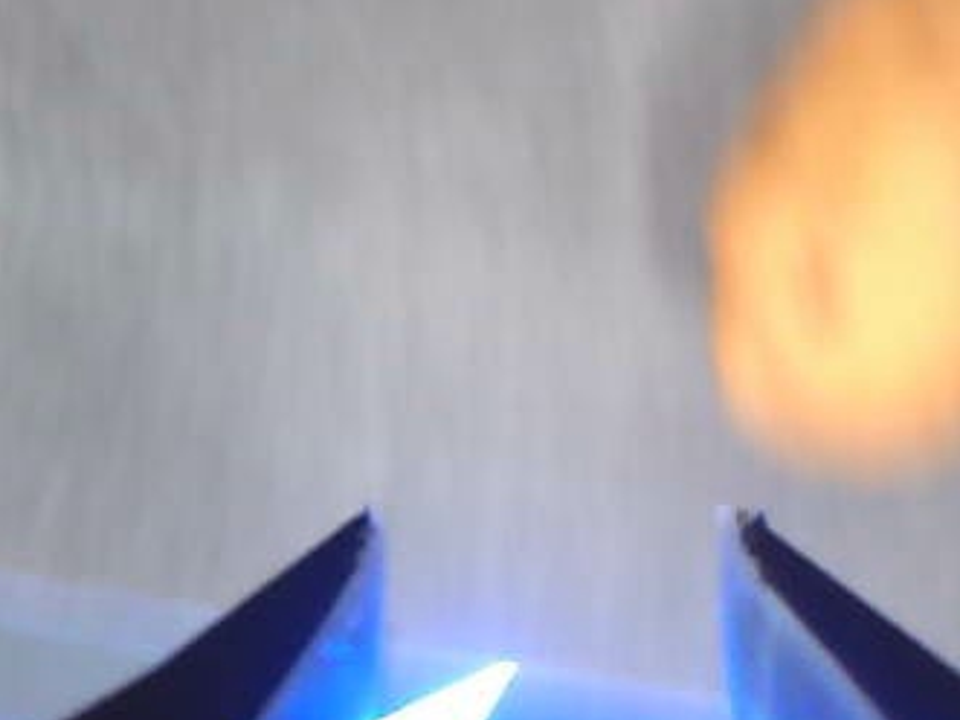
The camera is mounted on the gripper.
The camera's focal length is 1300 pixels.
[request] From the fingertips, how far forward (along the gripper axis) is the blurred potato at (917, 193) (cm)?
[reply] 10.4 cm.
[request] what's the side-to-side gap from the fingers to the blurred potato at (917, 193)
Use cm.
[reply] 6.1 cm right.
